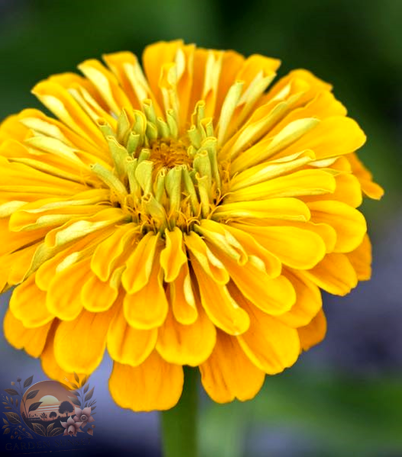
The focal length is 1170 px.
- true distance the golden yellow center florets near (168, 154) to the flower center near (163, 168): 10 mm.
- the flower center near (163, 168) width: 27 mm.
